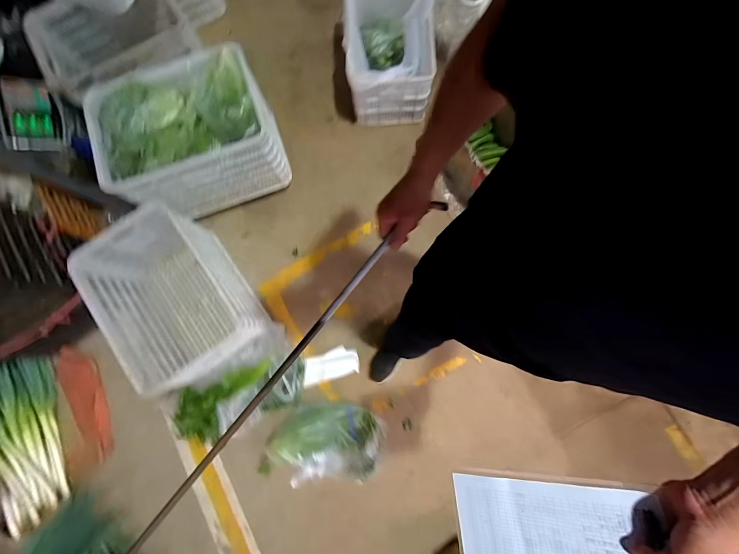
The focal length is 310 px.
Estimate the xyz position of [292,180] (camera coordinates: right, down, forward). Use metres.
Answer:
(-0.345, -0.437, 1.400)

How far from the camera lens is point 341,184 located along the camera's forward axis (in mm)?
1465

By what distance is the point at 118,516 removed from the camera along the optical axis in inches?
47.85

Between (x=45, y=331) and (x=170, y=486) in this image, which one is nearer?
(x=45, y=331)

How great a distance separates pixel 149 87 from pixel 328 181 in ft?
2.370

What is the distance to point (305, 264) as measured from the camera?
4.577 feet

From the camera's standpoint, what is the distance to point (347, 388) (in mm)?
1274

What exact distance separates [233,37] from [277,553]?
2.392 m

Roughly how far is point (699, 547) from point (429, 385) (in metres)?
0.951

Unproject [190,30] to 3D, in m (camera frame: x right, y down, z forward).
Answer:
(-0.819, -1.127, 1.416)

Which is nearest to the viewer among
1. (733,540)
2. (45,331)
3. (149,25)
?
(733,540)

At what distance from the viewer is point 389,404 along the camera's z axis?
126.8 centimetres

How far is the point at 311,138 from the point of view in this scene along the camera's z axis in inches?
62.67

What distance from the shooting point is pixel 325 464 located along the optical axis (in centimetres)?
113.6

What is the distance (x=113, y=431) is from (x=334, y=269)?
3.762 feet

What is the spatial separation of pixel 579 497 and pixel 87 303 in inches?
57.99

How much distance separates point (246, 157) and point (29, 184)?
0.845m

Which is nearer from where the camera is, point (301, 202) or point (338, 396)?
point (338, 396)

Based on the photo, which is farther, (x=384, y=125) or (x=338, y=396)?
(x=384, y=125)

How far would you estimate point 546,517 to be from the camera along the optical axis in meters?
0.483

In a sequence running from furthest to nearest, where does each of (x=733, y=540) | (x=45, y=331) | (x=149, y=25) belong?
(x=149, y=25), (x=45, y=331), (x=733, y=540)

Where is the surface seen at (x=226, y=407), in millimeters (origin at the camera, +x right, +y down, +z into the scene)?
(-570, 522, 1235)

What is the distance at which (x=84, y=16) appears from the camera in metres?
1.276
